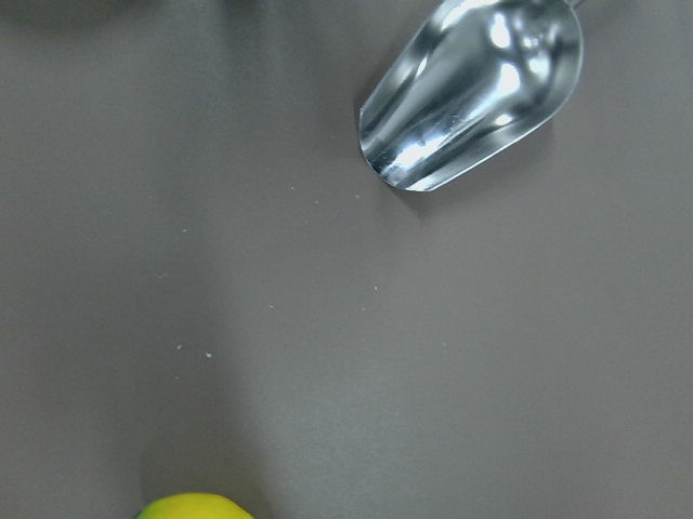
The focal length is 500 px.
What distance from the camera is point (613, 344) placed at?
353 millimetres

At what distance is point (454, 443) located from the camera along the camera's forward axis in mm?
344

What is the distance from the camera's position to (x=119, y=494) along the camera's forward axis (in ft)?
1.065

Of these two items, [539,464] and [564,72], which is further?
[539,464]

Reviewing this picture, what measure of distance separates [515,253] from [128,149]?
0.873ft

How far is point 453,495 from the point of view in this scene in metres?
0.345

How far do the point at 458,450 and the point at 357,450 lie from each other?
70 millimetres

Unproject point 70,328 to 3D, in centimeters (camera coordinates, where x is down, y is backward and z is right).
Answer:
(4.5, -32.0, -17.7)

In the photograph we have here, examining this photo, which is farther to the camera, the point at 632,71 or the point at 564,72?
the point at 632,71

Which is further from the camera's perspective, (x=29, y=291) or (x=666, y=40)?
(x=666, y=40)

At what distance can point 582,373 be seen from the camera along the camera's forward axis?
0.351m

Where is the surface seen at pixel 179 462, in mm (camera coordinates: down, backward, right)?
(134, -328, -110)

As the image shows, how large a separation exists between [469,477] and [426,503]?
35 millimetres

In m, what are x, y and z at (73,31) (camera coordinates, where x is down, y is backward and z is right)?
(-0.144, -0.316, -0.174)

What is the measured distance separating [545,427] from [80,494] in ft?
1.029

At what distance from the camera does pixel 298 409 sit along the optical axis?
334mm

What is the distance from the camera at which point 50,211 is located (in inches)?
12.49

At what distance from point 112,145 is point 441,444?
29.5cm

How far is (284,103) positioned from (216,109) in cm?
4.4

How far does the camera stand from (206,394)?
12.93 inches

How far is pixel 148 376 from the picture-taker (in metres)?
0.325
